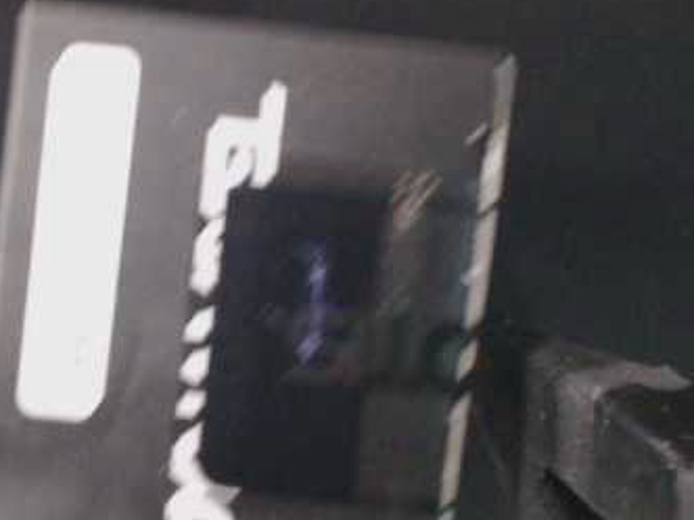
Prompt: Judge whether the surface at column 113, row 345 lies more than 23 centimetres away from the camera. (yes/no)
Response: no

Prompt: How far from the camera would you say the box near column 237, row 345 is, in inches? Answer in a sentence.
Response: The estimated depth of the box near column 237, row 345 from the camera is 5.3 inches.

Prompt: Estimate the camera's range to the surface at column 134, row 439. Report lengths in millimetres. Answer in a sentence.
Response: From where the picture was taken, the surface at column 134, row 439 is about 133 millimetres away.

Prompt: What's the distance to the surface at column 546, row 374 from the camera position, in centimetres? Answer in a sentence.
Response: The surface at column 546, row 374 sits 13.8 centimetres from the camera.

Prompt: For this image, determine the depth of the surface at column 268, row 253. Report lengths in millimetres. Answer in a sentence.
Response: In this image, the depth of the surface at column 268, row 253 is roughly 134 millimetres.

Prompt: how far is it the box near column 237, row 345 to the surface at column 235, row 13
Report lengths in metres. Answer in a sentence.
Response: The direct distance between the box near column 237, row 345 and the surface at column 235, row 13 works out to 0.071 metres.

